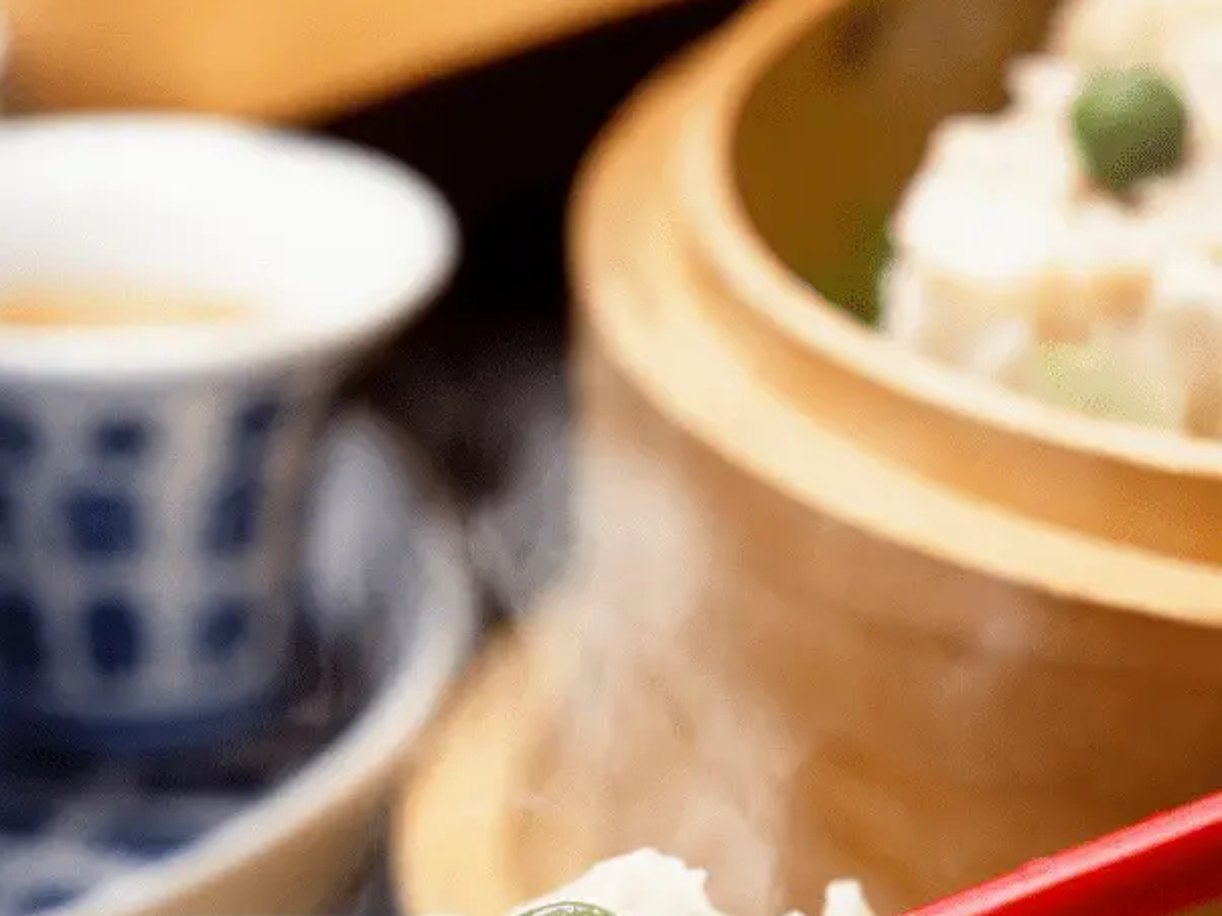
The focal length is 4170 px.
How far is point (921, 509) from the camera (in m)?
0.264
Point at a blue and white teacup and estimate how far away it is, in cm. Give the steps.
Pixel: (144, 402)
Endpoints: (96, 750), (189, 120)
Span in the image = sqrt((189 - 96)**2 + (750 - 120)**2) = 637 px
True span ~ 5.3 cm
Distance = focal length * true span / span in the image = 4170 * 5.3 / 637 = 34.7 cm
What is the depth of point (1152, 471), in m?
0.256
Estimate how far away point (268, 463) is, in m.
0.341
